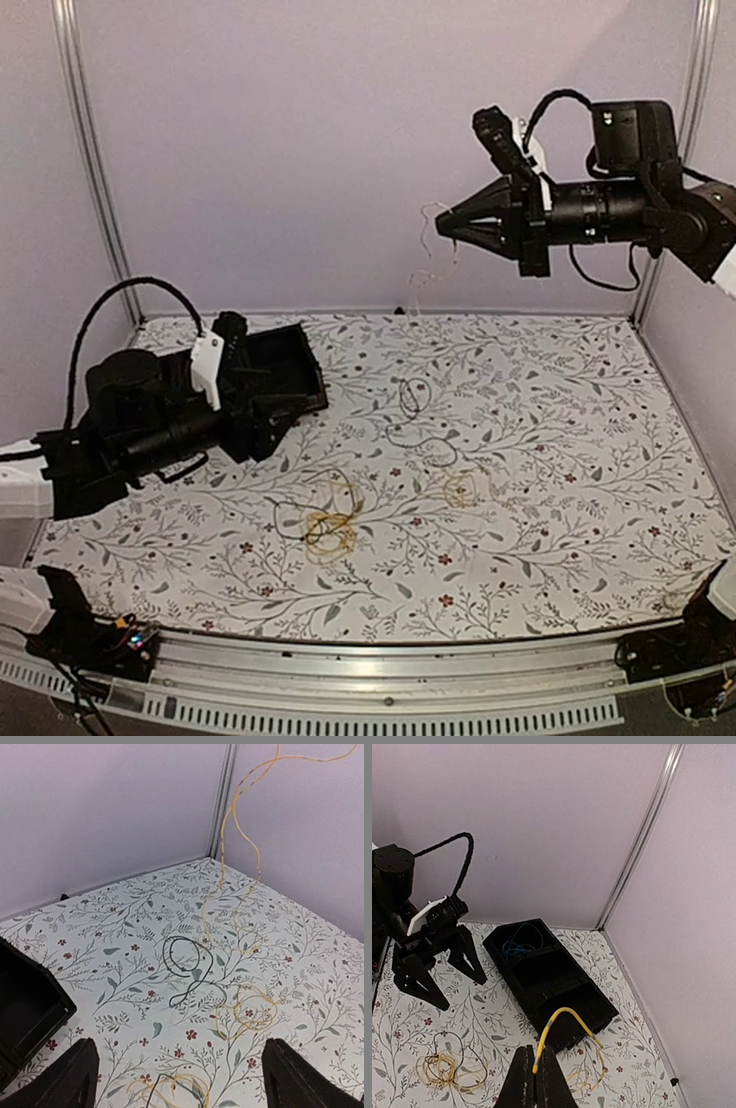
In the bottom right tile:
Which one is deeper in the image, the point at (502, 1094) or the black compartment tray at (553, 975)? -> the black compartment tray at (553, 975)
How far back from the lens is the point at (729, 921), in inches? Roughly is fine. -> 19 in
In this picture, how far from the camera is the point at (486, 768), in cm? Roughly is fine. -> 56 cm
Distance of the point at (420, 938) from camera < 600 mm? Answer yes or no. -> yes
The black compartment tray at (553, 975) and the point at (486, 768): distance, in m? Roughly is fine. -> 0.59 m
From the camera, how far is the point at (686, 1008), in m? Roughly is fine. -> 0.59 m
